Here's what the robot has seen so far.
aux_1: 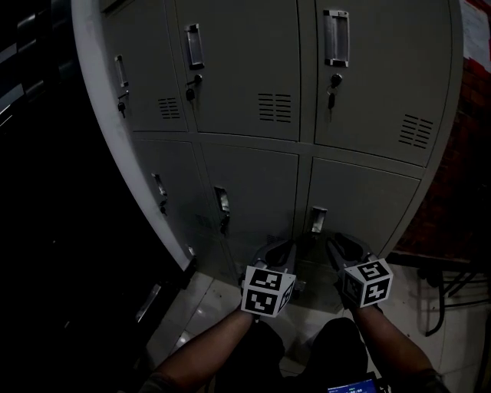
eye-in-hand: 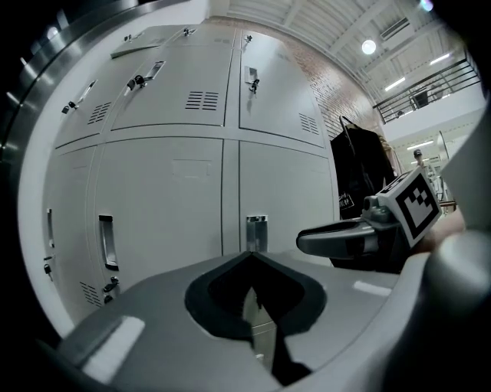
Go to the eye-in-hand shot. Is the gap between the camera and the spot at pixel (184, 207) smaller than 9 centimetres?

no

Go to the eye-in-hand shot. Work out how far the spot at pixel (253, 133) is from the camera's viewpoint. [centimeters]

~23.0 centimetres

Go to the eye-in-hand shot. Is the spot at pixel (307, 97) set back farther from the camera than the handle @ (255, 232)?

yes

